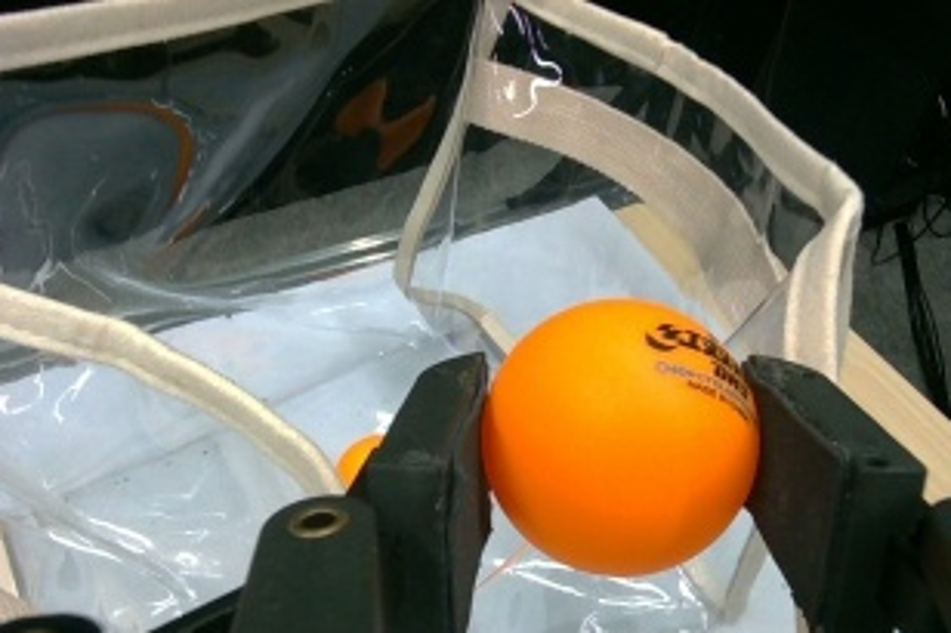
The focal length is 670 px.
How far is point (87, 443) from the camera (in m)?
0.31
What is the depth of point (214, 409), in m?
0.13
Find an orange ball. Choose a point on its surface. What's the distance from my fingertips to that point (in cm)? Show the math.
Where the fingertips would meet: at (614, 409), depth ≈ 11.2 cm
Orange ball: at (619, 424), depth ≈ 8.1 cm
Forward = object depth − fingertip depth = 8.1 − 11.2 = -3.1 cm
Right of the fingertips ≈ -0.2 cm
Down from the fingertips ≈ 0.0 cm
Straight-line distance = √(forward² + right² + down²) = √((-3.1)² + (-0.2)² + 0.0²) = 3.1 cm
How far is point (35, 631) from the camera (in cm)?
5.6
